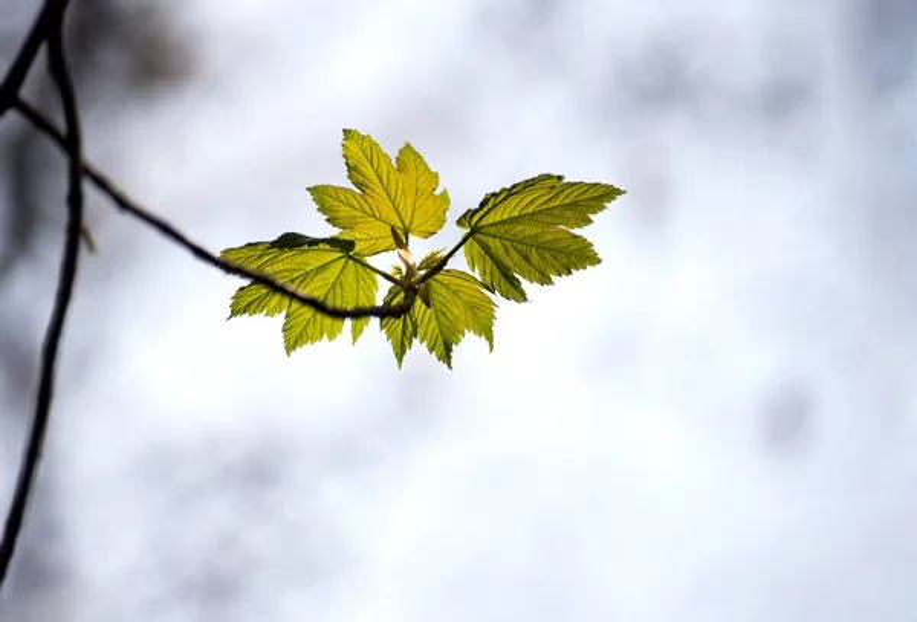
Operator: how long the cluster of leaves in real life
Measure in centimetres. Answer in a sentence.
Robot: A ruler laid along the cluster of leaves would read about 13.6 cm.
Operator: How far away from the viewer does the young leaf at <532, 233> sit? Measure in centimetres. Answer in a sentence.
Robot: The young leaf at <532, 233> has a depth from the camera of 38.1 cm.
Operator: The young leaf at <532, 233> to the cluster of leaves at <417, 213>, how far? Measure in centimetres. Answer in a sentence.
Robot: The segment joining the young leaf at <532, 233> and the cluster of leaves at <417, 213> has a length of 4.0 cm.
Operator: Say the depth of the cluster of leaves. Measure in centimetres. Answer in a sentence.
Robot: The distance from the camera to the cluster of leaves is 39.0 cm.
